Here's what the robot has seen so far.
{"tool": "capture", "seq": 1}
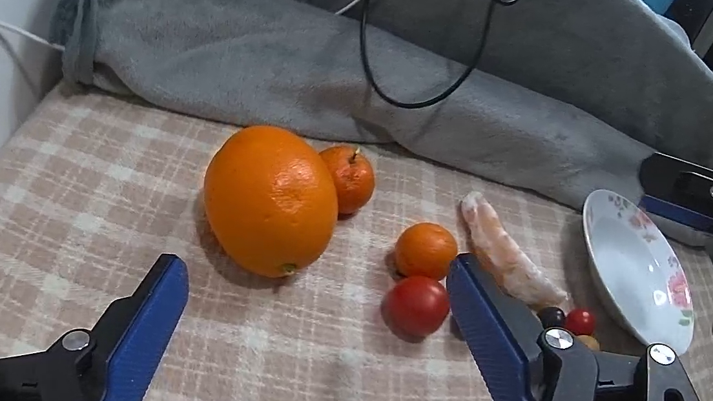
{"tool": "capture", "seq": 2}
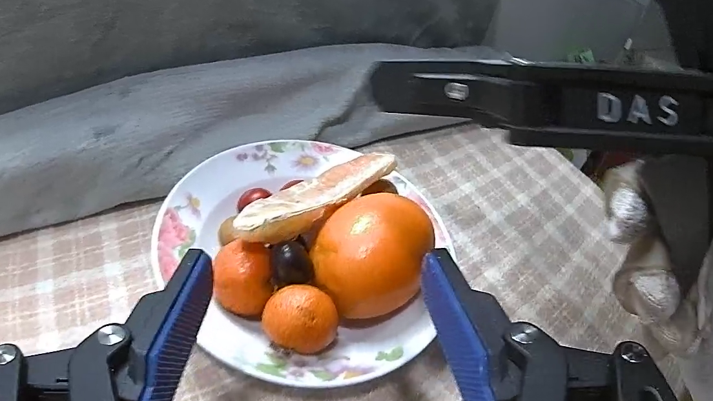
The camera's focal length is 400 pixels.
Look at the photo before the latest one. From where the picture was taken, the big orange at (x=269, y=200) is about 165 mm away.
